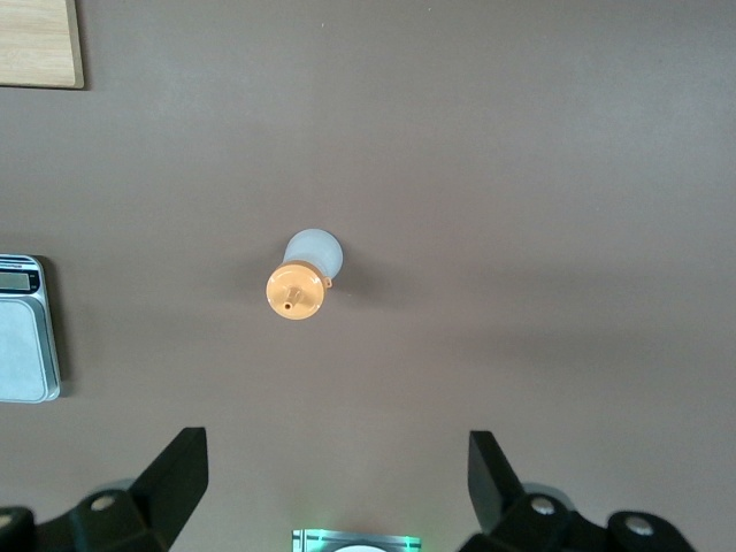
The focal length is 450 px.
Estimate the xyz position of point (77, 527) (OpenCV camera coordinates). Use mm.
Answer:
(-65, 55, 97)

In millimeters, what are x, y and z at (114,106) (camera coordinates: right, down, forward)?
(-303, -203, 521)

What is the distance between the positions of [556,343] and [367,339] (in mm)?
246

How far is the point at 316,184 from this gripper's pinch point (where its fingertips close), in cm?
41.4

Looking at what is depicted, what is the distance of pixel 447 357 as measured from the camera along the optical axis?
23.16 inches

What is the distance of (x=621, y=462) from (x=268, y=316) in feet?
1.744

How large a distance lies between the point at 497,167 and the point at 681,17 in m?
0.244

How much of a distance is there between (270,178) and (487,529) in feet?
1.578

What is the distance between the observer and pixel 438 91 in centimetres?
50.4

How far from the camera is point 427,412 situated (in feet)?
2.003

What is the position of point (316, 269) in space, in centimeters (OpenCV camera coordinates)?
(-5.0, -0.8, 41.4)

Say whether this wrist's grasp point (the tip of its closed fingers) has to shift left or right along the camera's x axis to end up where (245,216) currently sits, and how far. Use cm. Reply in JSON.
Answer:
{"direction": "left", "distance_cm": 14.4}

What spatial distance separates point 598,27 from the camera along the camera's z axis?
0.482m

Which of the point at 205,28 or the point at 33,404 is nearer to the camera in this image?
the point at 205,28

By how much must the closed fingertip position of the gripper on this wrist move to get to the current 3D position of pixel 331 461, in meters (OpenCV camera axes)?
(-0.045, 0.204, 0.473)

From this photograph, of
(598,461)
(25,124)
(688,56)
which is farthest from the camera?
(598,461)

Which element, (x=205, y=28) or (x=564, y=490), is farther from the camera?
(x=564, y=490)

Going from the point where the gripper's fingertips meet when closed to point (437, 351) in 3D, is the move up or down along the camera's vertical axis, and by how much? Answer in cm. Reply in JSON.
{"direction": "down", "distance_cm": 3.7}

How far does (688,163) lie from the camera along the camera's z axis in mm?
515

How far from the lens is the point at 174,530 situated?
0.123 metres

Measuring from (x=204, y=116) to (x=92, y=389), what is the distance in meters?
0.410

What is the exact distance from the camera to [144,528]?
10.2 centimetres

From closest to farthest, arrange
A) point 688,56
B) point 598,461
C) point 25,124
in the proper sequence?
point 688,56, point 25,124, point 598,461

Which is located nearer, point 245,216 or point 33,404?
point 245,216

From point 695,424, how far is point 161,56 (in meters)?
0.825

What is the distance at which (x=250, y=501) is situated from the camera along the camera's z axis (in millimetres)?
661

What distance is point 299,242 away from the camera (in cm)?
51.2
